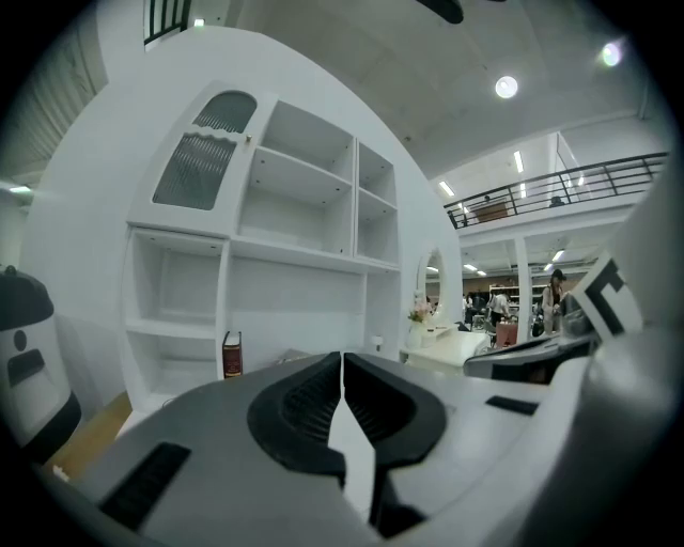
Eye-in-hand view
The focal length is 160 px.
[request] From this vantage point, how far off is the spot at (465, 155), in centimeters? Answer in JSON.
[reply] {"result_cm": 319.4}
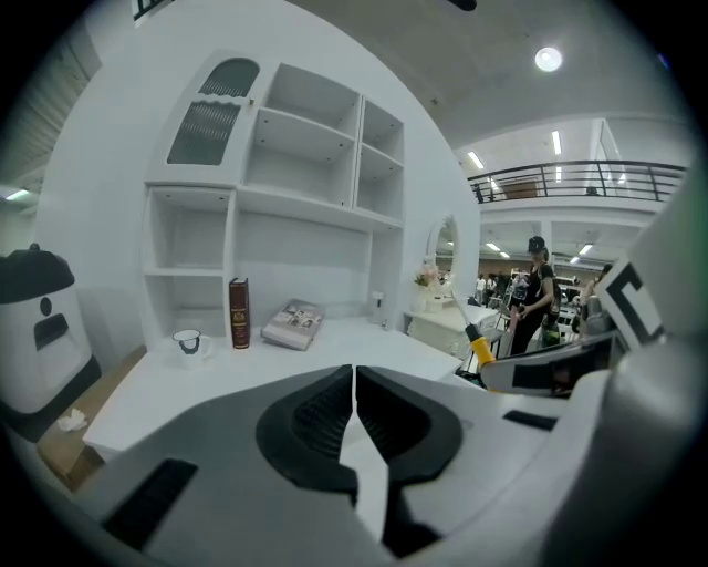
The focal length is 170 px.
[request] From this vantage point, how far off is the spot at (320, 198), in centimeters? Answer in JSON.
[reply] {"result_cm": 79.3}
